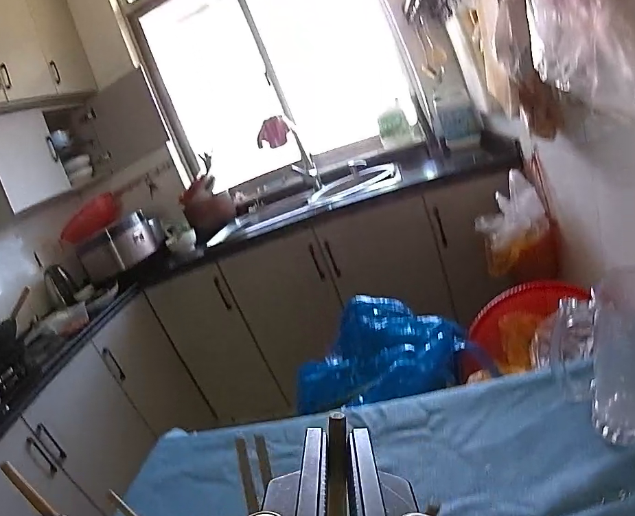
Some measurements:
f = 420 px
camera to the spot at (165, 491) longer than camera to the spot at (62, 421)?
Nope
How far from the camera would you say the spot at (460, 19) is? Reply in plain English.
Around 117 centimetres.
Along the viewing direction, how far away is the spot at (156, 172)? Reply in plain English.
Estimated at 196 centimetres.
